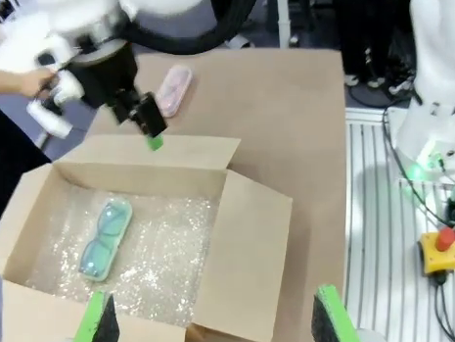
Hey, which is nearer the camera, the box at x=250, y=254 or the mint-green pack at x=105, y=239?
box
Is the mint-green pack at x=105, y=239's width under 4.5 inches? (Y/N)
Y
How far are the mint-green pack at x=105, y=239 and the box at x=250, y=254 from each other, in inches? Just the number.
10.7
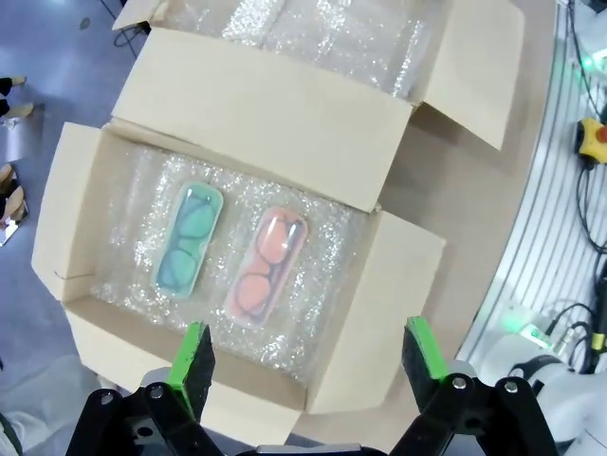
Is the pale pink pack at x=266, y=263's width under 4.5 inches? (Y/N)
Y
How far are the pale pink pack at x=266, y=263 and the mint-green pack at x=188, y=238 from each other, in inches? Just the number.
4.6
